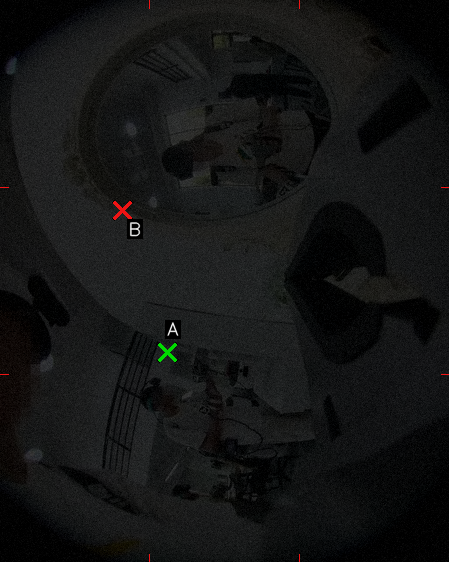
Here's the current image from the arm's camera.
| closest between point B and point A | point B |
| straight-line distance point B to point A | 147.3 in |
